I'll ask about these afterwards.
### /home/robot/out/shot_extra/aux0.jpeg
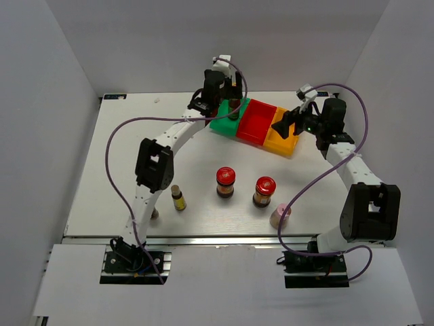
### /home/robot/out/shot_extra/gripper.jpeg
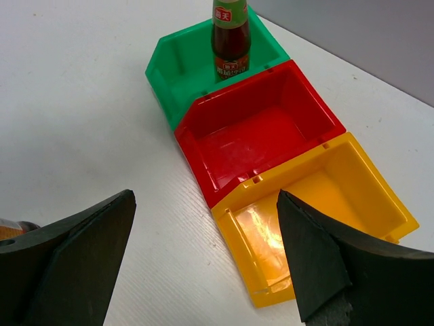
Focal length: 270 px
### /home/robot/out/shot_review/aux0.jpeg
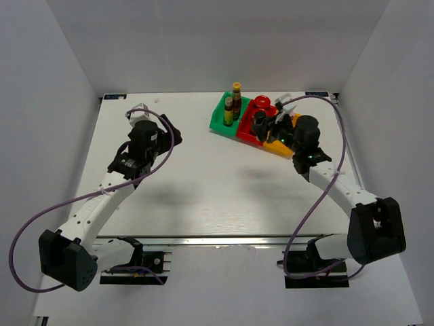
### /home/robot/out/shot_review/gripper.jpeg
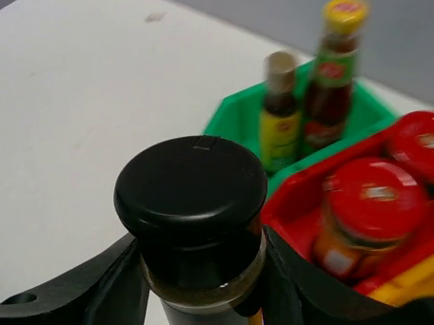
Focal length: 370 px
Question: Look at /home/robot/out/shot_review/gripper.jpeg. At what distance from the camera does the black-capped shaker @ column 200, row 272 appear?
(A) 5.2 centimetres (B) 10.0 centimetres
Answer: B

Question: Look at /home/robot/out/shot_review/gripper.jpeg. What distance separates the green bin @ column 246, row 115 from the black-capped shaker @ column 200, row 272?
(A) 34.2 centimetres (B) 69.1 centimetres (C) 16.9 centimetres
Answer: A

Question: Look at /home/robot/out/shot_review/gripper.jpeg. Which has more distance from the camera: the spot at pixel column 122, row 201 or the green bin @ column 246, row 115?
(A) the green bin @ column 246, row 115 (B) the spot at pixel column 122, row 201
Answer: A

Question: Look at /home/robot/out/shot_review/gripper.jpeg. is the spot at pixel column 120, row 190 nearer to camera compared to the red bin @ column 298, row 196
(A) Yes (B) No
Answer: A

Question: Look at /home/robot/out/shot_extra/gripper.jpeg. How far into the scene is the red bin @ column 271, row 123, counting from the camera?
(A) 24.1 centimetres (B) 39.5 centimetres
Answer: B

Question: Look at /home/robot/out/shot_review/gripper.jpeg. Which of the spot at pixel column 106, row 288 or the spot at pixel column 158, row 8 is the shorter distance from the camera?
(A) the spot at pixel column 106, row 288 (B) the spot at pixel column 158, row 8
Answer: A

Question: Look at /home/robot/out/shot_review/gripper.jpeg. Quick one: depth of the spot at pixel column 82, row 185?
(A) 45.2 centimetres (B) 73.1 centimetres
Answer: A

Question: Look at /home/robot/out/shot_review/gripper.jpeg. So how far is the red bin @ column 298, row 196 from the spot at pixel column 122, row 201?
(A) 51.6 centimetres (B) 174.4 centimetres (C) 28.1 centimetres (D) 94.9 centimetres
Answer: C

